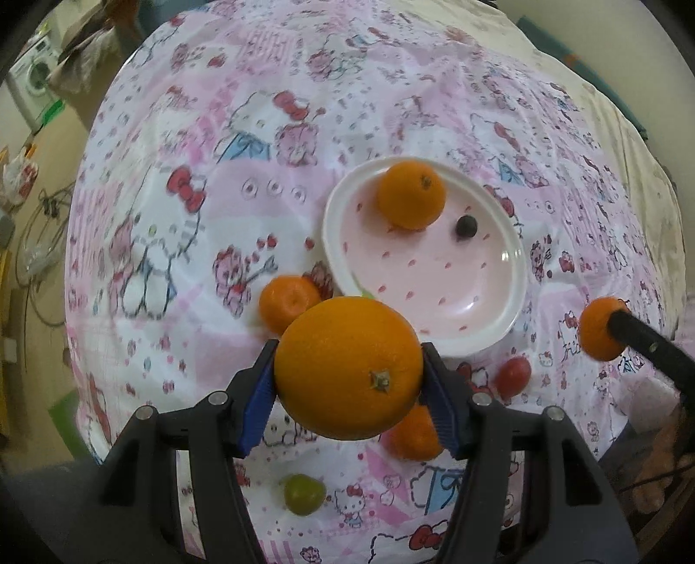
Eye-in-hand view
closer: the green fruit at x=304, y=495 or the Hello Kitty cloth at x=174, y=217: the green fruit
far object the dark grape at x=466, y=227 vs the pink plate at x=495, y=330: the dark grape
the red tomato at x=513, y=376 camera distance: 19.3 centimeters
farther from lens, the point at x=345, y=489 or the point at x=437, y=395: the point at x=345, y=489
